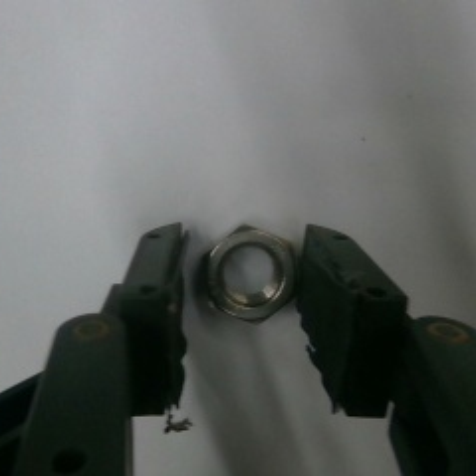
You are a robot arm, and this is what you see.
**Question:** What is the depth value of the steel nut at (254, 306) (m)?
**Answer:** about 0.089 metres

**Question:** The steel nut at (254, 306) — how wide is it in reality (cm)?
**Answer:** about 1.9 centimetres

